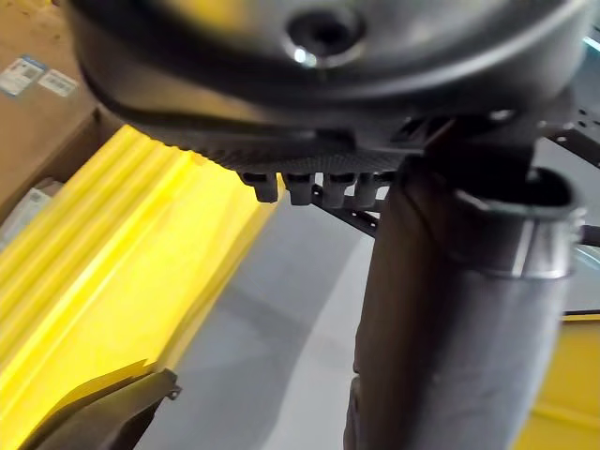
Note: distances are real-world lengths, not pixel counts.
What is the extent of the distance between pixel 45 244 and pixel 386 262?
18.9cm

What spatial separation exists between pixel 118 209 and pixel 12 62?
0.44 metres

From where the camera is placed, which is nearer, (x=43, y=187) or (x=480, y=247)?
(x=480, y=247)

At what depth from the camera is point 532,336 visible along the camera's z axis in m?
0.05

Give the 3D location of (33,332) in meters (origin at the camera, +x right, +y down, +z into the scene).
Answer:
(-0.142, 0.046, 0.142)

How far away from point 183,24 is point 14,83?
54.6 centimetres

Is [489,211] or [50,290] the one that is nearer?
[489,211]

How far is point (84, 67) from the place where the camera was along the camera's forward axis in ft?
0.16

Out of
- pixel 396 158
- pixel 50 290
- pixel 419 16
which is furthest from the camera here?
pixel 50 290

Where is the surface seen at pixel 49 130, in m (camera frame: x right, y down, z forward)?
(-0.346, -0.145, 0.365)

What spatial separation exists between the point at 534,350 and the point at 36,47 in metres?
0.62

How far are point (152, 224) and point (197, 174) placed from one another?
4.6 centimetres

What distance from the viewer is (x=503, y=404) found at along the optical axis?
0.171 ft

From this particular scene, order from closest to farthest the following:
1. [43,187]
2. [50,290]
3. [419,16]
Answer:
[419,16]
[50,290]
[43,187]

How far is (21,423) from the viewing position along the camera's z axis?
14.5 centimetres

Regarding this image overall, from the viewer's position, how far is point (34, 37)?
0.39 m

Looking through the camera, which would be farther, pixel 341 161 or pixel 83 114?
pixel 83 114

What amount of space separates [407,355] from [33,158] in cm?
49.8

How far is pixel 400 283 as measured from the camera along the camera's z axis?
55 millimetres

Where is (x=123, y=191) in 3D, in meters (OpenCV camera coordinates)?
(-0.114, -0.030, 0.169)

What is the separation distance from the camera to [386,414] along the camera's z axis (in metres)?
0.06

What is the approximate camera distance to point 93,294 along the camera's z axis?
0.16 m

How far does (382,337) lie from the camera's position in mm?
61
